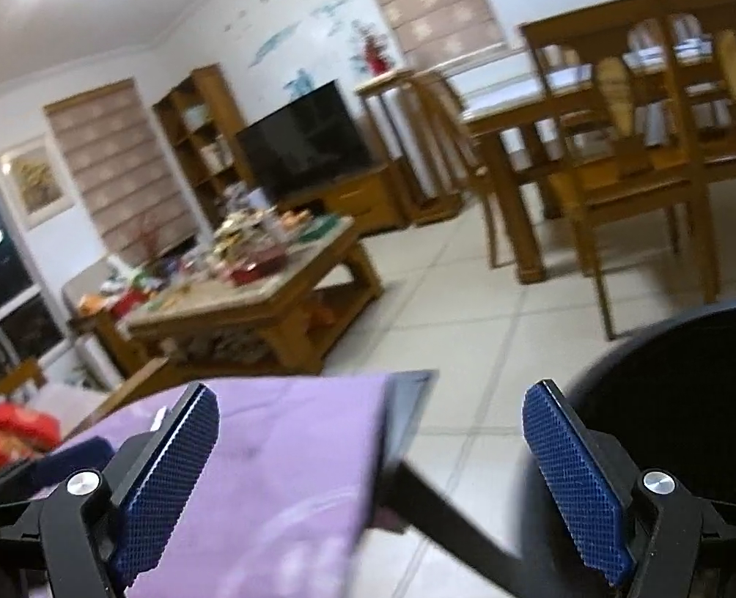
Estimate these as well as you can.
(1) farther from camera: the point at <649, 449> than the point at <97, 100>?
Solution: no
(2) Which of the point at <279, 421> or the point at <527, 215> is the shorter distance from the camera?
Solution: The closer one is the point at <279, 421>.
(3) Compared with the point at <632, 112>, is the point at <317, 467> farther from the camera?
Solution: no
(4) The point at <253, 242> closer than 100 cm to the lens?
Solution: no
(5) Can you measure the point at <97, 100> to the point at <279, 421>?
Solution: roughly 444.8 cm
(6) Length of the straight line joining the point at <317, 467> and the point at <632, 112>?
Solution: That's roughly 121.8 cm.
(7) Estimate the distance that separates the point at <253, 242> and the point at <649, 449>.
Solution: Estimated: 219.6 cm.
